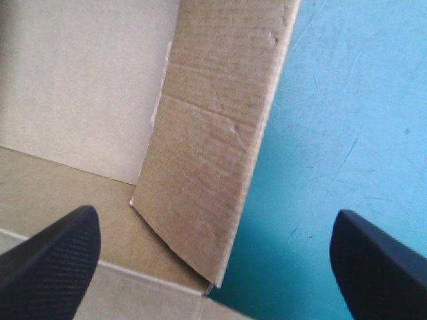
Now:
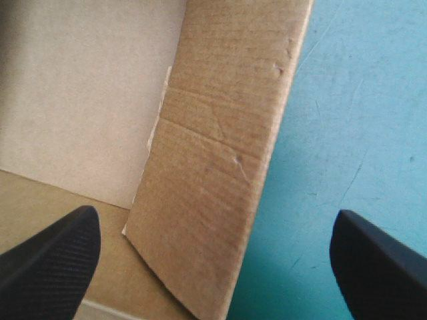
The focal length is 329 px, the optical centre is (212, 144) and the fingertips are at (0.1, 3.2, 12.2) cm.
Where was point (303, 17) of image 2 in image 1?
out of view
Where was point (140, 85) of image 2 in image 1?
[138, 61]
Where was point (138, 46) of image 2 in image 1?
[134, 21]
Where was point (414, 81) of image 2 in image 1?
[412, 54]
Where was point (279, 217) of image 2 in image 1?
[277, 189]
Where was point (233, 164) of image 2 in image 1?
[230, 134]
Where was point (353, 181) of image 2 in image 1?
[349, 154]
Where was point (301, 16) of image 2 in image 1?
out of view
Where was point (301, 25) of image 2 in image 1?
out of view
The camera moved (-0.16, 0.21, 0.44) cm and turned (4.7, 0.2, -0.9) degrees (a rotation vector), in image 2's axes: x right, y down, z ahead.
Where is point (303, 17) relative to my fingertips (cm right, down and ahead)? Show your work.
Match in image 1: out of view, so can't triangulate
Depth by eye ≈ 13.7 cm
Right of the camera = (x - centre x) * depth / focal length = (303 - 212) * 13.7 / 329 = 3.8 cm
Down from the camera = (y - centre y) * depth / focal length = (17 - 144) * 13.7 / 329 = -5.3 cm
Offset = (right, down, depth) - fingertips = (3.8, -5.3, 13.7) - (0.1, 3.2, 12.2) = (3.7, -8.5, 1.5) cm
Between the fingers? no
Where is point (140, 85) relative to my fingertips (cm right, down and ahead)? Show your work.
Match in image 1: (138, 61)
Lens distortion: small
With the camera's turn undone = (138, 61) rotated by (-4.7, -0.2, 0.9) degrees = (139, 88)
Disparity in y = 88 - 85 = 3 px, too small to triangulate
Depth by eye ≈ 25.4 cm
Right of the camera = (x - centre x) * depth / focal length = (140 - 212) * 25.4 / 329 = -5.6 cm
Down from the camera = (y - centre y) * depth / focal length = (85 - 144) * 25.4 / 329 = -4.6 cm
Offset = (right, down, depth) - fingertips = (-5.6, -4.6, 25.4) - (0.1, 3.2, 12.2) = (-5.7, -7.8, 13.2) cm
Between the fingers? no
